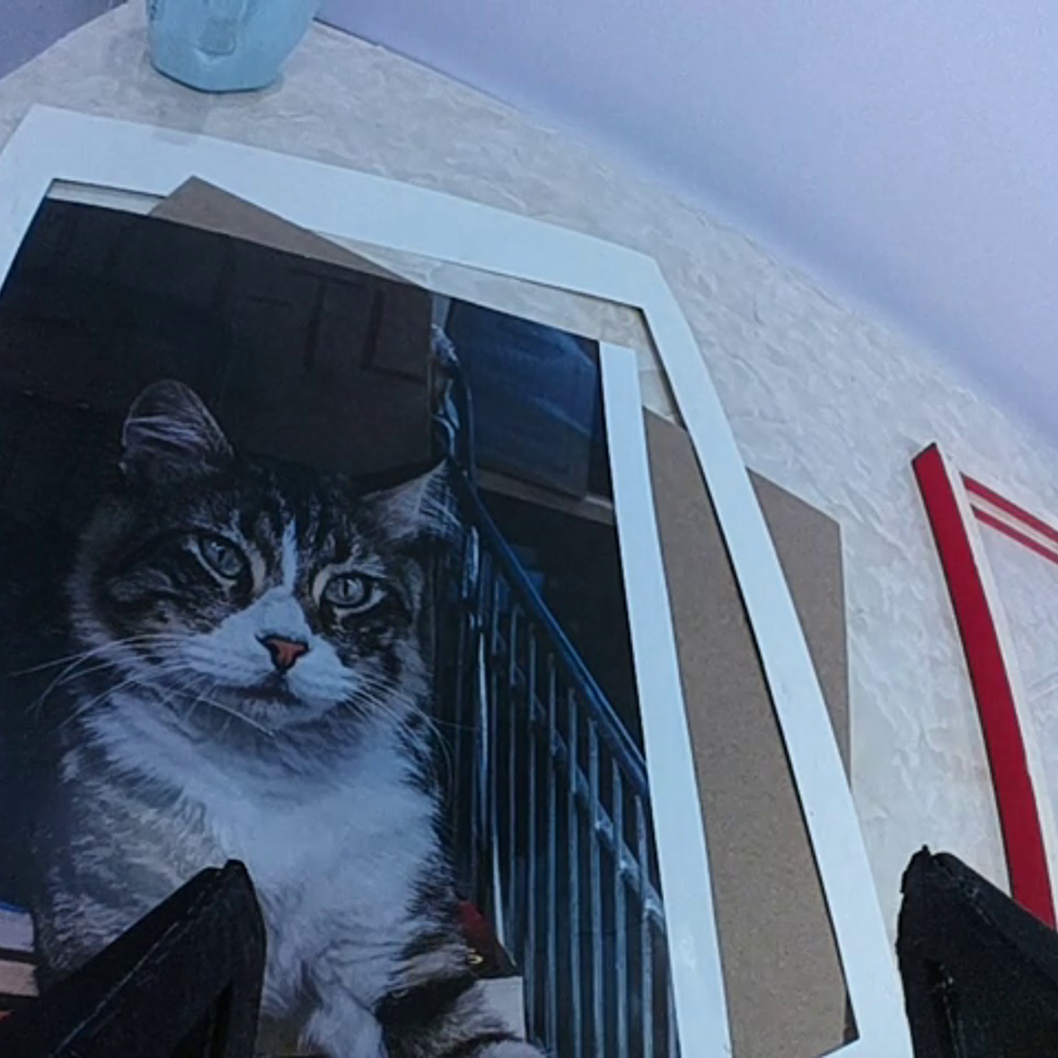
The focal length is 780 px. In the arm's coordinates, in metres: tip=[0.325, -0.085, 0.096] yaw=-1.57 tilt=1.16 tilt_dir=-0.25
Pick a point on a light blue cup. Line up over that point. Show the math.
Light blue cup: at (219, 45)
Where the gripper would land: (390, 958)
Offset right in the picture ≈ -0.135 m
Offset up in the picture ≈ 0.305 m
Picture right, in the arm's axes = (cos(yaw), sin(yaw)) = (cos(-1.57), sin(-1.57)) = (0.001, -1.000)
Picture up, in the arm's axes = (-sin(yaw), cos(yaw)) = (1.000, 0.001)
Move = offset right · picture right + offset up · picture up = -0.135 · (0.001, -1.000) + 0.305 · (1.000, 0.001) = (0.305, 0.135) m
Goal = tip + move = (0.325, -0.085) + (0.305, 0.135) = (0.630, 0.050) m
Length of the move = √(0.305² + 0.135²) = 0.334 m
Already lined up (within 0.02 m)? 0.334 ≥ 0.02, so no
